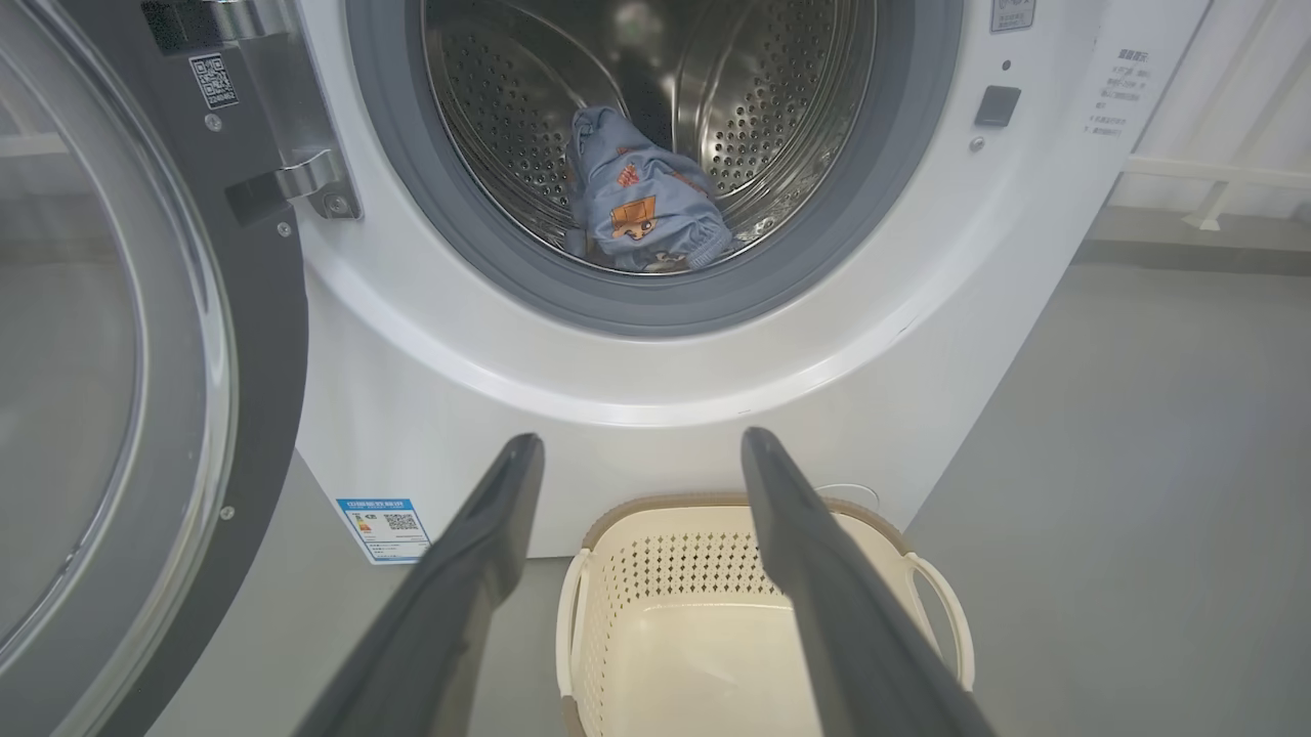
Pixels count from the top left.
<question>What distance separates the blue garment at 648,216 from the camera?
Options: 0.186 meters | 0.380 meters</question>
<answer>0.380 meters</answer>
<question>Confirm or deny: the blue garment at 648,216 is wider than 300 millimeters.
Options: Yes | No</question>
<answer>No</answer>
